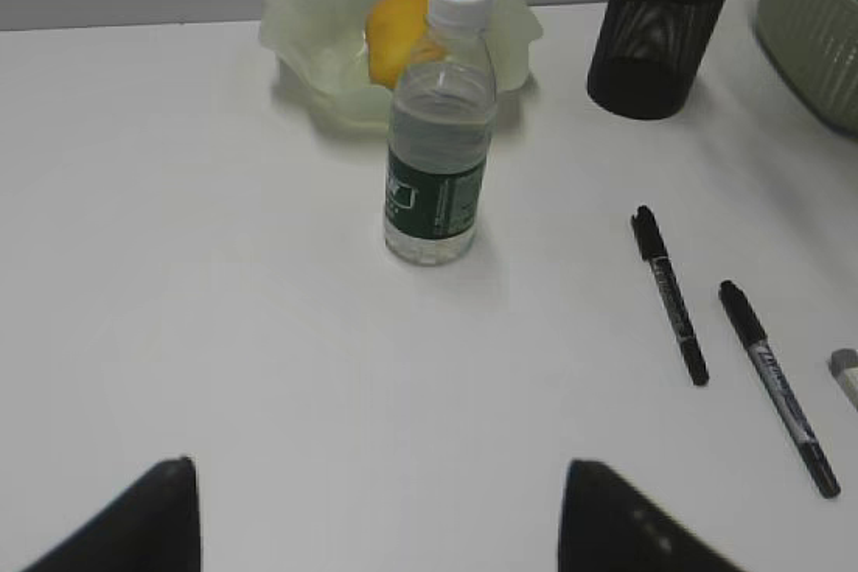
**Question:** my fingertips and the bottle, less than 40 cm apart?
A: No
B: Yes
**Answer:** B

**Question:** In order to align with the pen seen at (753, 336), should the arm translate left or right?
A: right
B: left
**Answer:** A

